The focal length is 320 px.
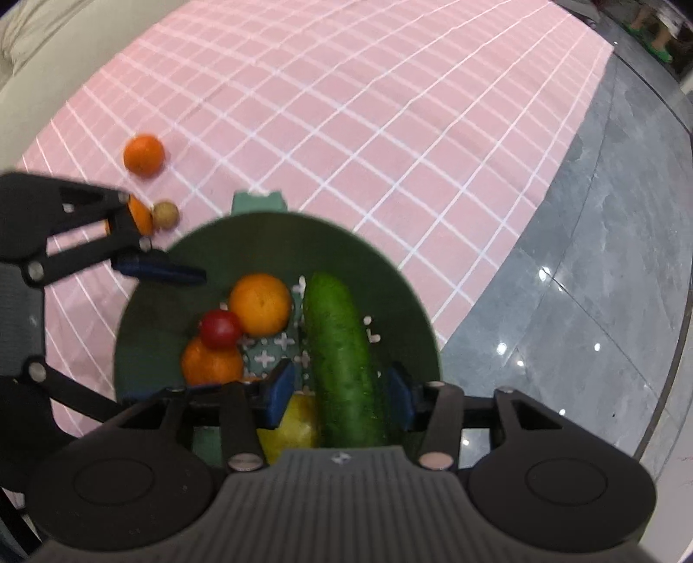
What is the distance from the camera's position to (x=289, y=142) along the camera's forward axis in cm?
26.9

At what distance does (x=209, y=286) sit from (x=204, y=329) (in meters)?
0.04

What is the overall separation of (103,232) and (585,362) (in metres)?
0.93

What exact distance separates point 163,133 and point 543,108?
0.43m

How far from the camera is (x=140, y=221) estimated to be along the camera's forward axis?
0.23 metres

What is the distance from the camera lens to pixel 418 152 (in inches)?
10.50

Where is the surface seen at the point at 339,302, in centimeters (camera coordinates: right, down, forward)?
(-0.5, 0.6, 19.9)

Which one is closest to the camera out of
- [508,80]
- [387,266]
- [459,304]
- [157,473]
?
[157,473]

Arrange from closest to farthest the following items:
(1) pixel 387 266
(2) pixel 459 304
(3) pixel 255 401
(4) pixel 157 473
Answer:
(4) pixel 157 473 < (3) pixel 255 401 < (1) pixel 387 266 < (2) pixel 459 304

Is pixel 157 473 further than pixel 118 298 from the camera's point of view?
No

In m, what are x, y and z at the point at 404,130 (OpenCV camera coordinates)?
(0.053, -0.149, 0.271)

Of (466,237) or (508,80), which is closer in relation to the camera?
(466,237)

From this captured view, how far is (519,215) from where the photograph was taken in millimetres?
256

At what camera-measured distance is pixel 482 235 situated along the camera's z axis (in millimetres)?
253

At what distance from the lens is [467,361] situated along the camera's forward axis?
2.089 ft

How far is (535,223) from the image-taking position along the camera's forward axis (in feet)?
2.26

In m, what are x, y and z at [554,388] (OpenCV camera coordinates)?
(0.478, 0.223, 0.615)

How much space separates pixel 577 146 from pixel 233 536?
1119 millimetres

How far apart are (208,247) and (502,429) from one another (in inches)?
7.19

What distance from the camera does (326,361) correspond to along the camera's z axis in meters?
0.18

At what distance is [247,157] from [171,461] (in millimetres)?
271

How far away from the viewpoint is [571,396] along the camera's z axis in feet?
1.99

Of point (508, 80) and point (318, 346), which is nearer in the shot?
point (318, 346)
